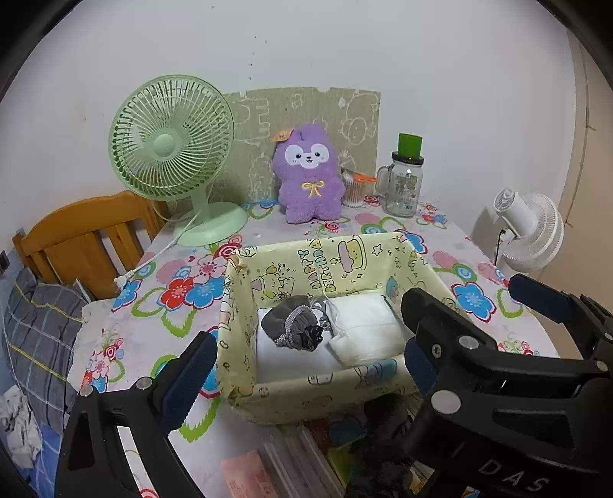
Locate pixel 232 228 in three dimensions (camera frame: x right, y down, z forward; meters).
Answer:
(-0.154, -0.081, 0.455)

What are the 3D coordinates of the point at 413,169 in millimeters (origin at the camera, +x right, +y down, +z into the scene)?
(218, -205, 429)

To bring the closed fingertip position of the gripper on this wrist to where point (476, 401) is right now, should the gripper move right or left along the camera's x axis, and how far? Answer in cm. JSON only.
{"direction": "right", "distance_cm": 4.2}

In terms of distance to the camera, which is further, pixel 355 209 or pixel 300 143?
pixel 355 209

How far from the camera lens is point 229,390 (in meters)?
0.12

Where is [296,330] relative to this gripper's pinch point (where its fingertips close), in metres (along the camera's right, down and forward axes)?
(-0.012, 0.026, 0.094)

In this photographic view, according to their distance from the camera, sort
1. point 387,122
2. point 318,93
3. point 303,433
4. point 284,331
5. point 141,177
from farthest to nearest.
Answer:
point 387,122 → point 318,93 → point 141,177 → point 284,331 → point 303,433

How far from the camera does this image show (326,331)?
25.6 centimetres

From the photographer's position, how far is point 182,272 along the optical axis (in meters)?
0.36

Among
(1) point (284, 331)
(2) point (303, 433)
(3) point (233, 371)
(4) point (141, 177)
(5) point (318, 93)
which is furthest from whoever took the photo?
(5) point (318, 93)

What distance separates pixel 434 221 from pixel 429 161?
207mm

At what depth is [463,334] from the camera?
0.07 meters

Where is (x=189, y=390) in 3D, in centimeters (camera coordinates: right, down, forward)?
(-4.8, 4.9, 7.6)

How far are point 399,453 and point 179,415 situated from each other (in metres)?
0.15

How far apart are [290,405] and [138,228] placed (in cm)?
67.5

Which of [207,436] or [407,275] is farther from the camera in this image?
[407,275]

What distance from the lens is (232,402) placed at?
11.8 centimetres

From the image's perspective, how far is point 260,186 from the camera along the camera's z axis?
556mm

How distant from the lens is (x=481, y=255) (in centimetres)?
38.6

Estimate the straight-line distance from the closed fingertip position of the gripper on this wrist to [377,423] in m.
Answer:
0.10

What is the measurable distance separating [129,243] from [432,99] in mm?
940

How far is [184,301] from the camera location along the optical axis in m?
0.31

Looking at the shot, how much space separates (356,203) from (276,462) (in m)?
0.52

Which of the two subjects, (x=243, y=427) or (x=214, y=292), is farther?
(x=214, y=292)

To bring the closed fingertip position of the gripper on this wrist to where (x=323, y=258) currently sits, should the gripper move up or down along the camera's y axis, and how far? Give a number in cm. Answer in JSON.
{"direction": "up", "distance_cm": 4.5}

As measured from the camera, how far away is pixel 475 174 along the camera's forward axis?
581 mm

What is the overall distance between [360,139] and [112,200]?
0.68m
